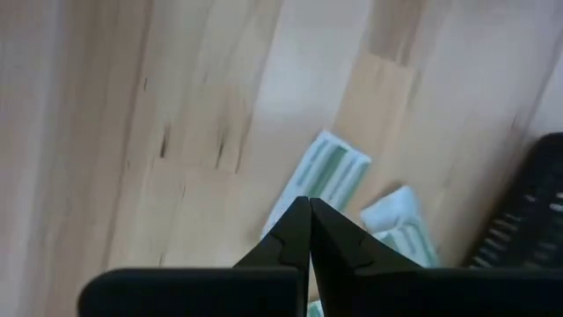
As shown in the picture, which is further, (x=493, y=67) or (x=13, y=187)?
(x=493, y=67)

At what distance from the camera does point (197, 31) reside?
146mm

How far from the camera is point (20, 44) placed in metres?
0.129

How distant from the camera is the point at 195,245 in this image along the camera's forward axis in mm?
165

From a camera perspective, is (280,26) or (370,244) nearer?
(370,244)

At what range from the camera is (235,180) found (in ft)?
0.542

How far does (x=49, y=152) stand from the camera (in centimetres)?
13.9

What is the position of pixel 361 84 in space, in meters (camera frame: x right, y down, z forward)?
(0.046, -0.045, 0.166)

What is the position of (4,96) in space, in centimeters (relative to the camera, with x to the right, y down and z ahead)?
(-13.0, -3.0, 13.1)

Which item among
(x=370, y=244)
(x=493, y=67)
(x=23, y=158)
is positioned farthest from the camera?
(x=493, y=67)

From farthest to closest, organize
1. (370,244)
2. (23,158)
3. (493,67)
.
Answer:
(493,67)
(23,158)
(370,244)

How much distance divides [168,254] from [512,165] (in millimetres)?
237

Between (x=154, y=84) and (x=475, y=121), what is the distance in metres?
0.200

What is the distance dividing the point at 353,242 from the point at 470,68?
0.560 ft

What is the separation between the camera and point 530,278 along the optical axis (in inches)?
1.35

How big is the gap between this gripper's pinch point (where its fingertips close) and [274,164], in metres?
0.063

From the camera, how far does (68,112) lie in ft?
0.453

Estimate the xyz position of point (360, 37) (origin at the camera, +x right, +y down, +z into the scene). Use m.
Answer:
(0.044, -0.070, 0.161)

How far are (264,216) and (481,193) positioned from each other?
0.509 ft

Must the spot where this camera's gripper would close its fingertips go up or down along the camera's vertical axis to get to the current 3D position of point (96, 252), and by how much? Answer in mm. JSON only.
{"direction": "down", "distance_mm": 31}

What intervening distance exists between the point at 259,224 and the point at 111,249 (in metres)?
0.082

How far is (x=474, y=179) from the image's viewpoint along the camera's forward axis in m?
0.195

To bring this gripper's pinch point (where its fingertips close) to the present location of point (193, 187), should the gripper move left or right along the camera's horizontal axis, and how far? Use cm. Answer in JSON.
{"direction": "left", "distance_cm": 6.1}

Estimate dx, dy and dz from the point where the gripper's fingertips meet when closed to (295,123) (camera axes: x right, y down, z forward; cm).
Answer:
(-0.4, -4.0, 5.5)

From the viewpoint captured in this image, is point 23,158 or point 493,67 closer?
point 23,158

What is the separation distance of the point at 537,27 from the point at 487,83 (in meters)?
0.051

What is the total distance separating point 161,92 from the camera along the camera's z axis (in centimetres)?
14.7
